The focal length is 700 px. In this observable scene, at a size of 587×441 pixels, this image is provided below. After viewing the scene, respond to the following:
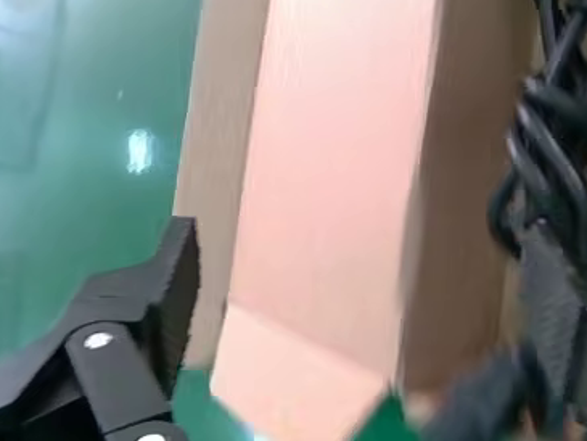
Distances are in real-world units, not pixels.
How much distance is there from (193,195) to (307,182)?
98 millimetres

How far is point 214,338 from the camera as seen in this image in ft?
1.360

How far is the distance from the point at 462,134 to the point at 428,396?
0.103m

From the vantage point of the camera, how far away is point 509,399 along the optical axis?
0.222 meters

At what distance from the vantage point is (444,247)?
0.274 metres

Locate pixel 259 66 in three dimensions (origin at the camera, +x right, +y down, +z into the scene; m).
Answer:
(-0.020, -0.094, 0.432)

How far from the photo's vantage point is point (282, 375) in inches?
13.69

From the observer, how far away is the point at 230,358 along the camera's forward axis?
392mm

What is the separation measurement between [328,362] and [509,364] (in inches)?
4.49

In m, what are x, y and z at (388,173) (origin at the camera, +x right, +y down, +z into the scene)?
(0.044, -0.022, 0.321)

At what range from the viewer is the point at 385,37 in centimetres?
33.5

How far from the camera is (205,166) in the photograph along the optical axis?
0.441 m

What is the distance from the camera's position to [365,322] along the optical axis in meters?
0.313

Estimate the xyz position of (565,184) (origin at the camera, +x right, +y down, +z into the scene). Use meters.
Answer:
(0.087, -0.012, 0.221)

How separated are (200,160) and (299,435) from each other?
0.643 feet

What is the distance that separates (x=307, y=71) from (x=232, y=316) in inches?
5.73

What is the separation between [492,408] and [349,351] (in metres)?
0.099

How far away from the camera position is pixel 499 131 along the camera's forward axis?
0.937ft
